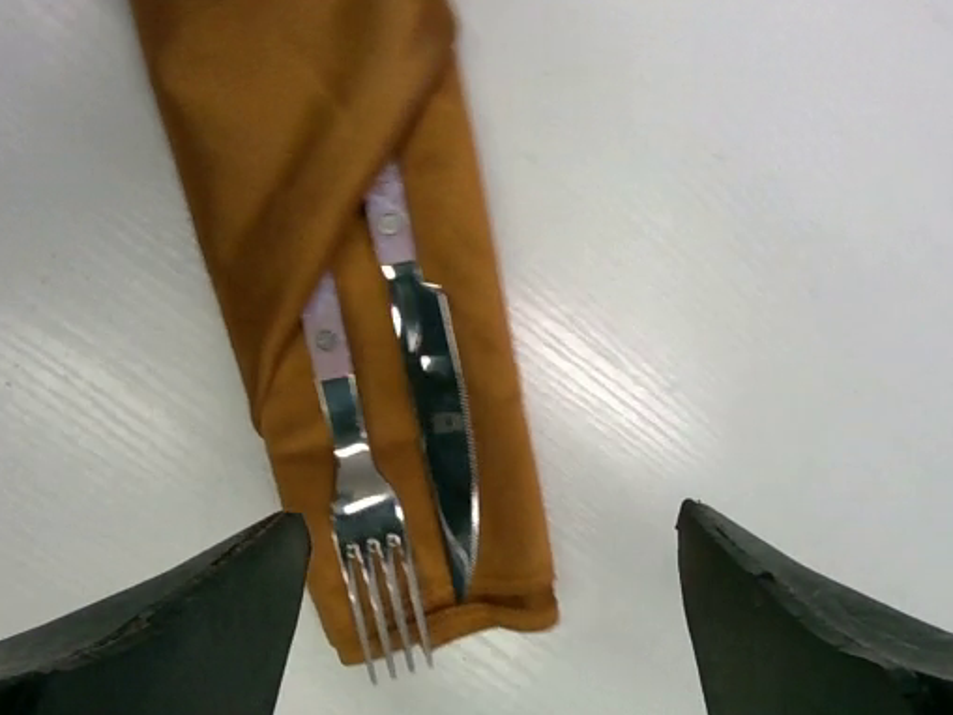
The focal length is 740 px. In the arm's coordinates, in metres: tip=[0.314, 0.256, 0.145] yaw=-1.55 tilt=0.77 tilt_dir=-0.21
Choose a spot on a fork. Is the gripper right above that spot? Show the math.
Fork: pixel (364, 536)
Going straight down, the gripper lands at: (436, 447)
Error right in the image ≈ -0.025 m
Error up in the image ≈ -0.029 m
Image right, in the arm's axes = (cos(yaw), sin(yaw)) = (cos(-1.55), sin(-1.55)) = (0.021, -1.000)
Image up, in the arm's axes = (-sin(yaw), cos(yaw)) = (1.000, 0.021)
Move = error right × image right + error up × image up = -0.025 × (0.021, -1.000) + (-0.029) × (1.000, 0.021) = (-0.030, 0.024) m
Goal = tip + move = (0.314, 0.256) + (-0.030, 0.024) = (0.284, 0.280) m
Distance to move = √((-0.030)² + 0.024²) = 0.038 m
Lined up (within 0.02 m)? 0.038 ≥ 0.02, so no
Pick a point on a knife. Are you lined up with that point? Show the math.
Knife: pixel (439, 423)
Going straight down, the gripper lands at: (436, 447)
Error right in the image ≈ 0.001 m
Error up in the image ≈ 0.008 m
Image right, in the arm's axes = (cos(yaw), sin(yaw)) = (cos(-1.55), sin(-1.55)) = (0.021, -1.000)
Image up, in the arm's axes = (-sin(yaw), cos(yaw)) = (1.000, 0.021)
Move = error right × image right + error up × image up = 0.001 × (0.021, -1.000) + 0.008 × (1.000, 0.021) = (0.008, -0.001) m
Goal = tip + move = (0.314, 0.256) + (0.008, -0.001) = (0.322, 0.255) m
Distance to move = √(0.008² + (-0.001)²) = 0.008 m
Lined up (within 0.02 m)? 0.008 < 0.02, so yes
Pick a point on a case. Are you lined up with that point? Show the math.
Case: pixel (289, 124)
Going straight down, the gripper lands at: (436, 447)
Error right in the image ≈ -0.042 m
Error up in the image ≈ 0.100 m
Image right, in the arm's axes = (cos(yaw), sin(yaw)) = (cos(-1.55), sin(-1.55)) = (0.021, -1.000)
Image up, in the arm's axes = (-sin(yaw), cos(yaw)) = (1.000, 0.021)
Move = error right × image right + error up × image up = -0.042 × (0.021, -1.000) + 0.100 × (1.000, 0.021) = (0.099, 0.044) m
Goal = tip + move = (0.314, 0.256) + (0.099, 0.044) = (0.413, 0.300) m
Distance to move = √(0.099² + 0.044²) = 0.108 m
Lined up (within 0.02 m)? 0.108 ≥ 0.02, so no
